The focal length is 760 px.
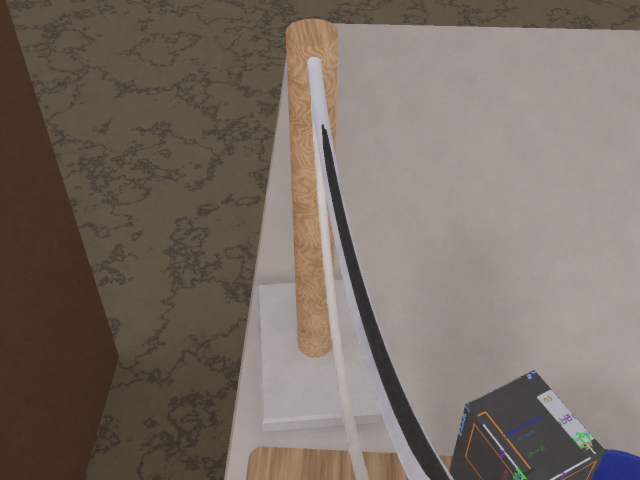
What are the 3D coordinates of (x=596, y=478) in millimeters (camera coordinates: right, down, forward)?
(162, 140, 447)

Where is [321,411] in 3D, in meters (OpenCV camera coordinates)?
(0.001, 0.119, 0.530)

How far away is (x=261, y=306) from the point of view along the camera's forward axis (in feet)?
1.958

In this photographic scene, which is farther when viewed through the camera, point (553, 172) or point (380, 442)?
point (553, 172)

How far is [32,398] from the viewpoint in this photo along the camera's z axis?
3.505ft

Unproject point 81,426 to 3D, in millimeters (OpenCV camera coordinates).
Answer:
(-398, 311, 1274)

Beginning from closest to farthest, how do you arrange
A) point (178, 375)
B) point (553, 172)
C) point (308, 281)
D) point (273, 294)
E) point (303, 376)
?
1. point (308, 281)
2. point (303, 376)
3. point (273, 294)
4. point (553, 172)
5. point (178, 375)

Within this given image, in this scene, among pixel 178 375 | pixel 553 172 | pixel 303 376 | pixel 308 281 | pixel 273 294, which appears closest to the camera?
pixel 308 281

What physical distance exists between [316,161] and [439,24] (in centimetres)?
208.9

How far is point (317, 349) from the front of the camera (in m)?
0.555

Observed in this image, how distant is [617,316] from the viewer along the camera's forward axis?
0.610 metres

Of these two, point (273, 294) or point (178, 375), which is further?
point (178, 375)

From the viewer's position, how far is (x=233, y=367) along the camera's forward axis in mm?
1456

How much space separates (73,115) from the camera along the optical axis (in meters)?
2.026

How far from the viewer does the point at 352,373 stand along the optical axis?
1.812 ft

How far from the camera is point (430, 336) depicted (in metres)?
0.596

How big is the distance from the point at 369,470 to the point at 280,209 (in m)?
0.269

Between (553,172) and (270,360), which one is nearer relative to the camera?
(270,360)

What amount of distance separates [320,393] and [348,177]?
256 mm

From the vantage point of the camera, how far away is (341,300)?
0.601m

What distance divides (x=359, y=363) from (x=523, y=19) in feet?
6.776

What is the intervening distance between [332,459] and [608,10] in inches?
89.45

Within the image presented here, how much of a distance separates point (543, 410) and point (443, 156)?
44.9 centimetres
